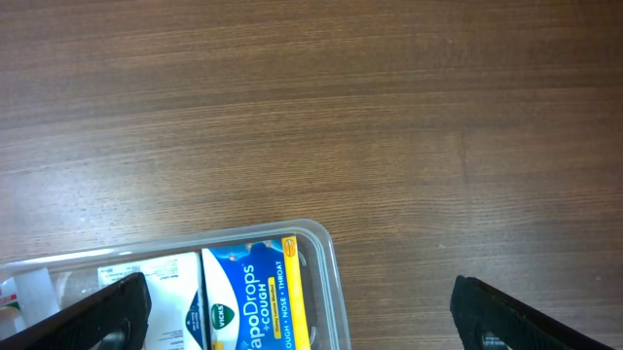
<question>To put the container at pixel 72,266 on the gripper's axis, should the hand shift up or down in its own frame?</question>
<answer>The gripper should go down.</answer>
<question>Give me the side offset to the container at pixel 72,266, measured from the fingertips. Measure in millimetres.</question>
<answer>I'd say 224 mm to the left.</answer>
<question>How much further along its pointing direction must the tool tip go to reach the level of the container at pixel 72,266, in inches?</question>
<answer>6.2 in in the pointing direction.</answer>
